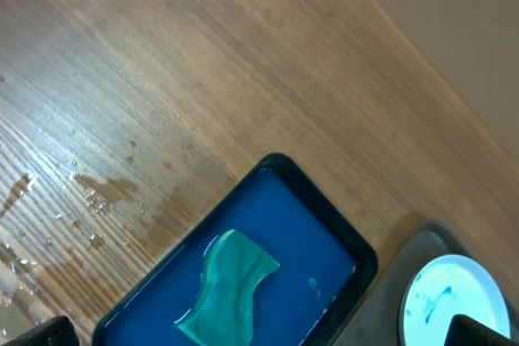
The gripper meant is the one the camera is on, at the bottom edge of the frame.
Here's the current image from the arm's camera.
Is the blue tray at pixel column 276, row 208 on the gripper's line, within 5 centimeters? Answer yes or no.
No
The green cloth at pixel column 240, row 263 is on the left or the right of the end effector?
Left
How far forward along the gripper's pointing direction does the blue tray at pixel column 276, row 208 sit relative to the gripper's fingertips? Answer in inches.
12.4 inches
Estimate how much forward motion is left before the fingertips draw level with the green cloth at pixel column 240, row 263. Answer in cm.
25.9 centimeters
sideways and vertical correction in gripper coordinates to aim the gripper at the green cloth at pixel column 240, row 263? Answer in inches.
Left by 0.9 inches and down by 6.3 inches
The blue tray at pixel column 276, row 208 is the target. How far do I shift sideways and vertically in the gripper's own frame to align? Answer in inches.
Right by 0.6 inches and down by 4.8 inches
